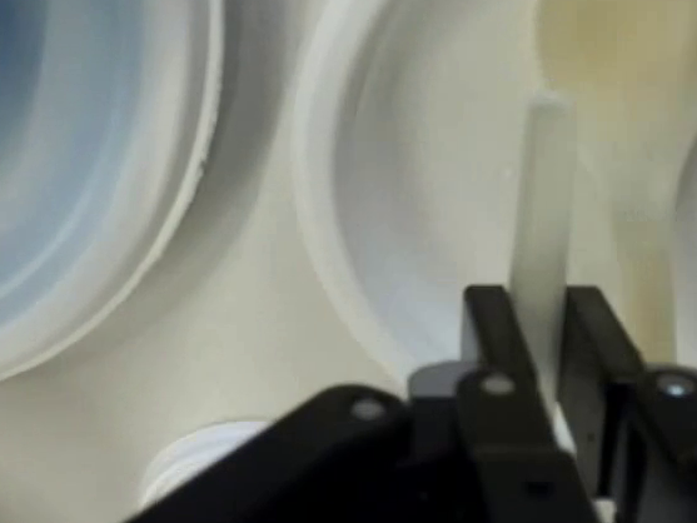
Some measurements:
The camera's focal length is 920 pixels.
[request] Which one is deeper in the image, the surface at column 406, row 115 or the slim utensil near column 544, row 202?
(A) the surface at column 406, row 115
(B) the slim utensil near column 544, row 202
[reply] A
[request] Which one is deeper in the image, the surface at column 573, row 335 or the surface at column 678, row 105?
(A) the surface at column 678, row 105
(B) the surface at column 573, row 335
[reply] A
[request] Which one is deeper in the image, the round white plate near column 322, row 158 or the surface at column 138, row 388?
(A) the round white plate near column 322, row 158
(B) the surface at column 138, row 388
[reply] B
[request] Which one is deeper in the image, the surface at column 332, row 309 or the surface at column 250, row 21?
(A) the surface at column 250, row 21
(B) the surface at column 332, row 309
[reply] B
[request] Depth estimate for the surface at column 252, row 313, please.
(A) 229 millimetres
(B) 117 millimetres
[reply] A
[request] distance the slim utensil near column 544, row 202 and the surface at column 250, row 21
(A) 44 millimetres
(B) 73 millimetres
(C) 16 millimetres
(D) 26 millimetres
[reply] B
